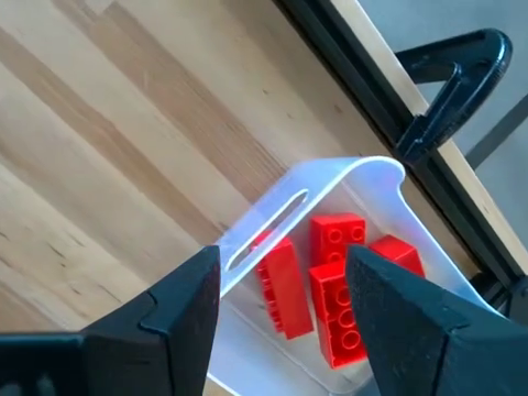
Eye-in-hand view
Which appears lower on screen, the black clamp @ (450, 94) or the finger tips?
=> the finger tips
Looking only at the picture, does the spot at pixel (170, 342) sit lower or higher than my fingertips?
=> lower
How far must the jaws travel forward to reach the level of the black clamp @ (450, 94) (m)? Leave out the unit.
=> 0.142
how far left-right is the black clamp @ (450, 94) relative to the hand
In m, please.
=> 0.115 to the right
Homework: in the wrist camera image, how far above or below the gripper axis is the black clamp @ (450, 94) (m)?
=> 0.039 up
